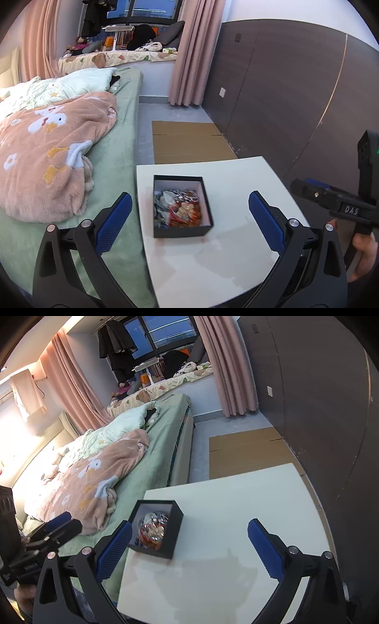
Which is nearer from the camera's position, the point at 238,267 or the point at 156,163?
the point at 238,267

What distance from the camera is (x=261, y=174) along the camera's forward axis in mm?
441

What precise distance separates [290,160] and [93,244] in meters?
0.928

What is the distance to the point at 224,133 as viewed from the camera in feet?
4.702

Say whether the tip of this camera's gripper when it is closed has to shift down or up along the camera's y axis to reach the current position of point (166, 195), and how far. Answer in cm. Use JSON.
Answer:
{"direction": "down", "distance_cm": 5.5}

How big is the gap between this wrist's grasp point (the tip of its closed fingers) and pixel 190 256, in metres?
0.190

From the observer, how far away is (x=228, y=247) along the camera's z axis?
0.250 meters

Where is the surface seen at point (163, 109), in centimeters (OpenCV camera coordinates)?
(-31.5, -49.8, 165.6)

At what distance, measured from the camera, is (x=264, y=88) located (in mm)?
874

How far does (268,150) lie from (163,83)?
1.403 m

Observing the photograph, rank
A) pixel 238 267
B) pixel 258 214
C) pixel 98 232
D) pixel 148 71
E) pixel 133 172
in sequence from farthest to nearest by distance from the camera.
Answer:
pixel 148 71 → pixel 133 172 → pixel 238 267 → pixel 258 214 → pixel 98 232

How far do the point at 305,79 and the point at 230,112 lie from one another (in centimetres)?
80.2

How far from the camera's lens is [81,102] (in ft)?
1.349

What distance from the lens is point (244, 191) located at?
37.8 centimetres

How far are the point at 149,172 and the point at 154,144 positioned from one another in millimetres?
820

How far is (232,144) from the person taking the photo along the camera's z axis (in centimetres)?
131.4

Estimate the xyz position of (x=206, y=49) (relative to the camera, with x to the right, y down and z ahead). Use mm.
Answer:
(189, -1157, 1346)

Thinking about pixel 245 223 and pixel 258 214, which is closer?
pixel 258 214

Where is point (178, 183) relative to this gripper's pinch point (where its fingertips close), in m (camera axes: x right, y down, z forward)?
(-0.025, 0.032, 0.182)

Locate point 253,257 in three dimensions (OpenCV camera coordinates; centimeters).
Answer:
(13.8, 22.8, 23.3)

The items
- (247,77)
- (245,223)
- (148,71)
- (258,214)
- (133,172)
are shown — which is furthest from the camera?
(148,71)

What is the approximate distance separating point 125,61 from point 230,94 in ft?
3.964

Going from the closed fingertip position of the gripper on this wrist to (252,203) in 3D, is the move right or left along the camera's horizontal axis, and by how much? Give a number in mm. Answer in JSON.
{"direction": "right", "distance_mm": 50}

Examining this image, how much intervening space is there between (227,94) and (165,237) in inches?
54.08

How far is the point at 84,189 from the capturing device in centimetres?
25.2

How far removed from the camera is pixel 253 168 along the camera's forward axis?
0.457 meters

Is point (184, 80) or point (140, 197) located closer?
point (140, 197)
